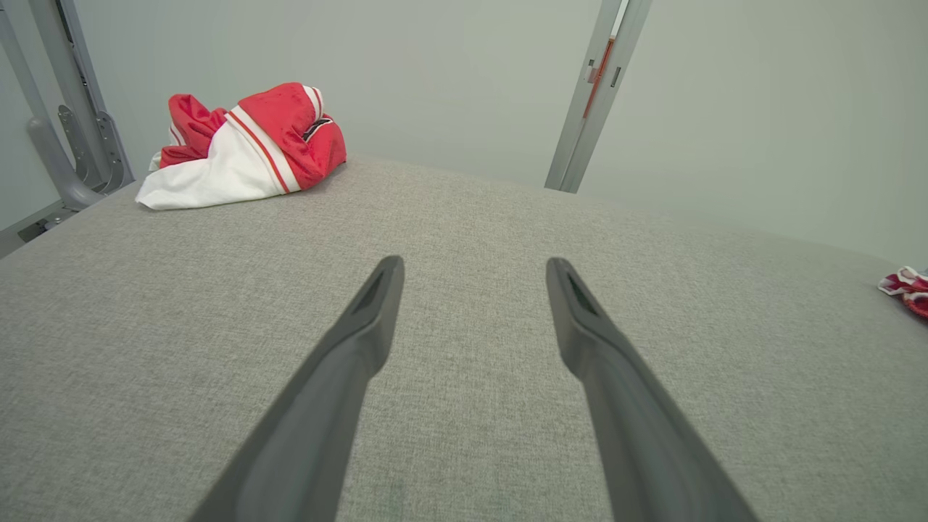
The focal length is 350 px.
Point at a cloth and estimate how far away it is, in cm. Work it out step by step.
Position in the image: (275, 151)
Edges: (162, 154), (341, 134)
Apparent span = √((341 - 162)² + (154 - 134)²) = 180 px
True span ≈ 17.2 cm
Distance = focal length × true span / apparent span = 350 × 17.2 / 180 = 33.4 cm
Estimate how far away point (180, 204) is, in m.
0.290
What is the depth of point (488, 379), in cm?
20.4
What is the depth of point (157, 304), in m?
0.211
